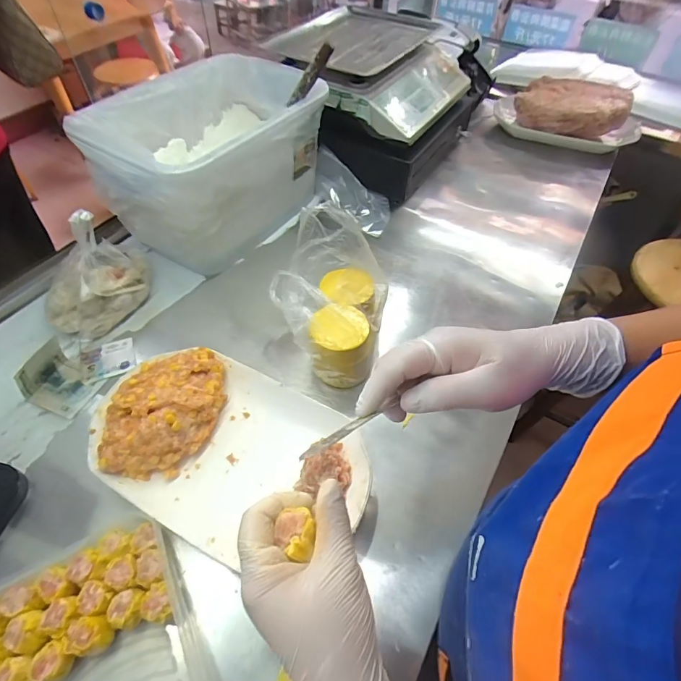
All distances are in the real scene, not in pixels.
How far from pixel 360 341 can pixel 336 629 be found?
1.072ft

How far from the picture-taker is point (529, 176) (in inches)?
38.70

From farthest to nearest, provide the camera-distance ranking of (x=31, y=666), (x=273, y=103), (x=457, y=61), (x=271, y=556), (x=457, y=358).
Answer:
(x=457, y=61)
(x=273, y=103)
(x=31, y=666)
(x=457, y=358)
(x=271, y=556)

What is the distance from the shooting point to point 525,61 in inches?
51.71

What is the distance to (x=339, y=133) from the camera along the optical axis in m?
0.765

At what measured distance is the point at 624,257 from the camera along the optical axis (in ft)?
5.040

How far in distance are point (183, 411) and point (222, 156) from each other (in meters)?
0.325

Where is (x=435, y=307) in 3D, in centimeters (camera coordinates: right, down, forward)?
(15.1, -5.3, 65.0)

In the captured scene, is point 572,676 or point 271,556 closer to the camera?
point 572,676

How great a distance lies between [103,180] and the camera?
558mm

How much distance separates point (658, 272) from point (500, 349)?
36.16 inches

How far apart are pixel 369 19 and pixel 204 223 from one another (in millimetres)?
670

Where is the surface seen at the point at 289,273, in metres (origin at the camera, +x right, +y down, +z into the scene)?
(-0.068, -0.089, 0.543)

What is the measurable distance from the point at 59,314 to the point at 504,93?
4.149ft

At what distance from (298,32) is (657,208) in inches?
51.05

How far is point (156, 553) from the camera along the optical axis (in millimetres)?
391

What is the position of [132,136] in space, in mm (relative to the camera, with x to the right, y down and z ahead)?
(-326, -319, 637)

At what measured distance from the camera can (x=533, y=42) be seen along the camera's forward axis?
4.763 feet

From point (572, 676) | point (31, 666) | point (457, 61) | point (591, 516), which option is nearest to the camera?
point (572, 676)

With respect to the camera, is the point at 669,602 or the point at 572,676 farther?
the point at 572,676

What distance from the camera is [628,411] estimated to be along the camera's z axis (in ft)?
0.700

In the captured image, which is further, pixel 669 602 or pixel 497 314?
pixel 497 314

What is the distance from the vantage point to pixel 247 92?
0.743 m
